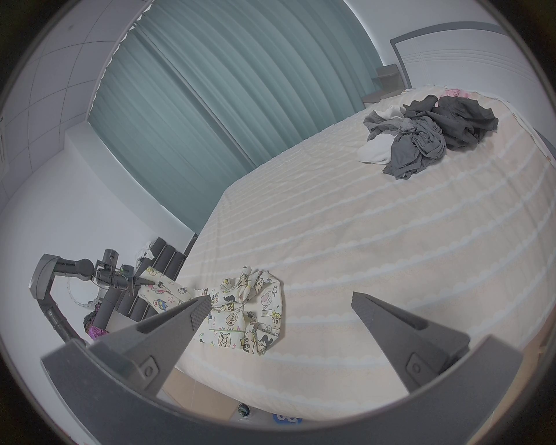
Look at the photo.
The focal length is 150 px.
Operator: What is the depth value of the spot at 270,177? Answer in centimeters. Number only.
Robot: 96.4
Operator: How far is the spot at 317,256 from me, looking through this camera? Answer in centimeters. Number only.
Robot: 35.7
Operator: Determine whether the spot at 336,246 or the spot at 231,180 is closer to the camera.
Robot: spot at 336,246
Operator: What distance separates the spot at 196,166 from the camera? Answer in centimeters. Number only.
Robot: 165.2
